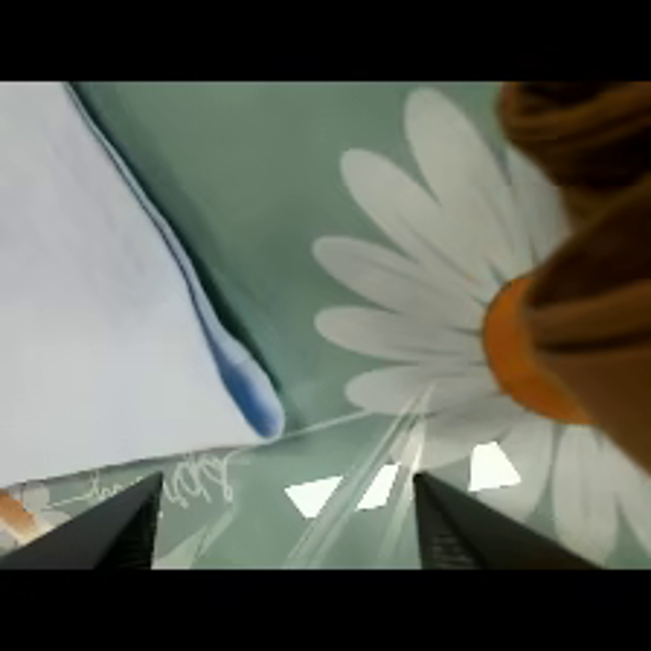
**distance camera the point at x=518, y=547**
14.2 centimetres, roughly.

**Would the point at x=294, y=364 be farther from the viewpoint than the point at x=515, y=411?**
yes

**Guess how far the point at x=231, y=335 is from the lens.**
The point at x=231, y=335 sits about 20.8 centimetres away.

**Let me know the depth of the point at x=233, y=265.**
19.3 centimetres from the camera.

